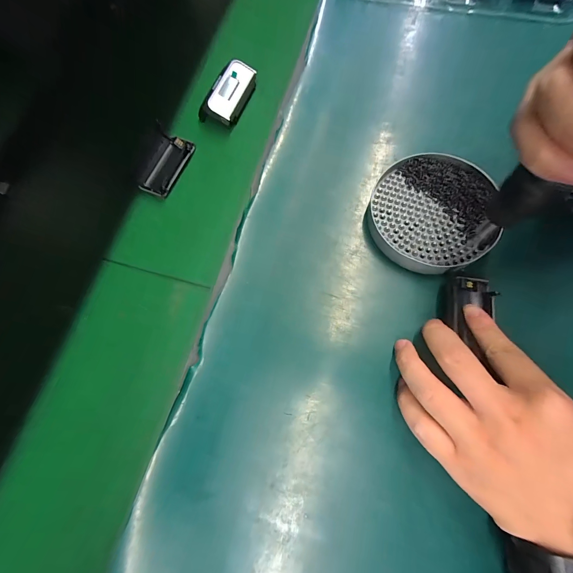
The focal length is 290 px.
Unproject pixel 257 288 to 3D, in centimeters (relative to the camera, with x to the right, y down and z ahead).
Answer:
(-2.7, 0.2, 27.4)

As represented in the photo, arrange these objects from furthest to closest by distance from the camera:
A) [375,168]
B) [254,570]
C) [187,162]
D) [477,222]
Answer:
1. [187,162]
2. [375,168]
3. [477,222]
4. [254,570]

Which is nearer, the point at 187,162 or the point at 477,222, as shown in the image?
the point at 477,222

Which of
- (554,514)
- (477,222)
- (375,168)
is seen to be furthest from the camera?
(375,168)

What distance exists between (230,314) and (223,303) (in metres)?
0.012

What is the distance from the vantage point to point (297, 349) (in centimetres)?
25.9

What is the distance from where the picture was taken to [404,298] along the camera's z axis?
26.5 cm

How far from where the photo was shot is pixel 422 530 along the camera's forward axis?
0.218 m

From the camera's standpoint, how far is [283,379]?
253 mm

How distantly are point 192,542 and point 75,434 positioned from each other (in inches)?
13.13

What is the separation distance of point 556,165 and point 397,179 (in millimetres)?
143

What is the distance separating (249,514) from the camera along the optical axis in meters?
0.225

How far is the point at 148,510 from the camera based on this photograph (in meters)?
0.225

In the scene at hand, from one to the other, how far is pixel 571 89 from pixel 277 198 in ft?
0.709

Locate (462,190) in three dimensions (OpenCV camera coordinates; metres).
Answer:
(0.162, -0.089, 0.272)

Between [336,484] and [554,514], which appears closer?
[554,514]

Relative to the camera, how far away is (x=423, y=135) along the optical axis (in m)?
0.317

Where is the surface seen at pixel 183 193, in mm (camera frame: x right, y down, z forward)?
(-115, -103, 328)

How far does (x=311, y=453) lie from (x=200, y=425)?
0.094 metres

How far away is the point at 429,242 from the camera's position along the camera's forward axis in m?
0.267

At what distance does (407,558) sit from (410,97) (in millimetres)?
430

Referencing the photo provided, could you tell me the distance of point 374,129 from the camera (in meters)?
0.324

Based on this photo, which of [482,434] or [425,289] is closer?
[482,434]
